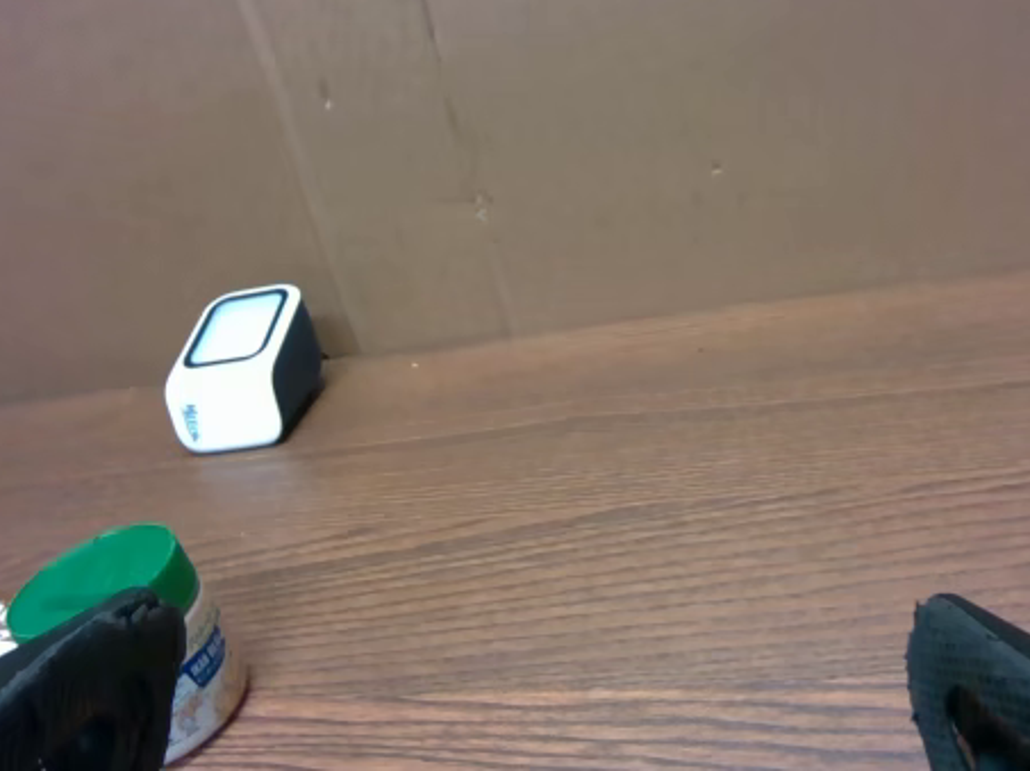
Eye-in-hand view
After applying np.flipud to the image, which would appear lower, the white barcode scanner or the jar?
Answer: the white barcode scanner
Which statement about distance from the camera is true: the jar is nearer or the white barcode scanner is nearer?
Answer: the jar is nearer
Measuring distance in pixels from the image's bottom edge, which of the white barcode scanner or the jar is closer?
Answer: the jar
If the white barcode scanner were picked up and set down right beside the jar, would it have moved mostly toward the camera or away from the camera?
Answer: toward the camera
